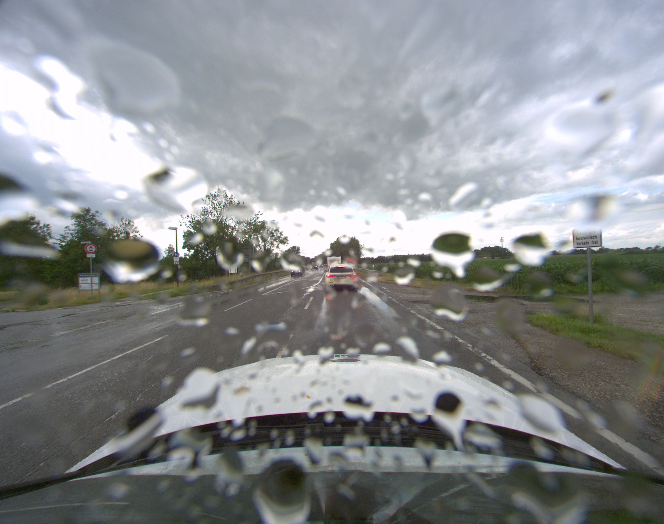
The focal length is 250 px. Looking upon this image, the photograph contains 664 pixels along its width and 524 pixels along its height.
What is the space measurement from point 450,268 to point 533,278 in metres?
7.70

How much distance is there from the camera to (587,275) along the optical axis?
15108 millimetres

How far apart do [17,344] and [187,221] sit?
29.4 meters

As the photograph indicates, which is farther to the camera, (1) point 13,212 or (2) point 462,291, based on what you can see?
(1) point 13,212

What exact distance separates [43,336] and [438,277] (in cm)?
2615

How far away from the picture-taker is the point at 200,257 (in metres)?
51.8

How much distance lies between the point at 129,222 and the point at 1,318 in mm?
33398

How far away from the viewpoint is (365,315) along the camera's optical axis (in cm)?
697

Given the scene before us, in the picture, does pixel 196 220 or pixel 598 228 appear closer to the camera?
pixel 598 228

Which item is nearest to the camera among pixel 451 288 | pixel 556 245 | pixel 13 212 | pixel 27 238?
pixel 556 245

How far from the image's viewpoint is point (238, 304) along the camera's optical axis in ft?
33.9

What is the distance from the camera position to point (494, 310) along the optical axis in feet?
26.3

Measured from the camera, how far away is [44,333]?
6755mm

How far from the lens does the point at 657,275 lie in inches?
620

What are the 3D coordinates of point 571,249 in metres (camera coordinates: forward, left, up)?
(5.74, -5.43, 0.26)

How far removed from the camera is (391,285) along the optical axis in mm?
15579

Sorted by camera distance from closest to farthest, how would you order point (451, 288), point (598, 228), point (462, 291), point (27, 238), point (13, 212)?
point (598, 228), point (462, 291), point (451, 288), point (13, 212), point (27, 238)

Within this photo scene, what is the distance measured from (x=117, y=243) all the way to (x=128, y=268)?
3.94 meters

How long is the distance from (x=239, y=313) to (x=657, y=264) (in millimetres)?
24544

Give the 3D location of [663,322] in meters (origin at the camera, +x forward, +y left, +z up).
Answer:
(7.00, -9.22, -1.73)

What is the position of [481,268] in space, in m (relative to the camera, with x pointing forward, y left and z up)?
(19.10, -11.17, -0.58)

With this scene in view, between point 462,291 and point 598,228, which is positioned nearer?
point 598,228

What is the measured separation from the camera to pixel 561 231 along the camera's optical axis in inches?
232
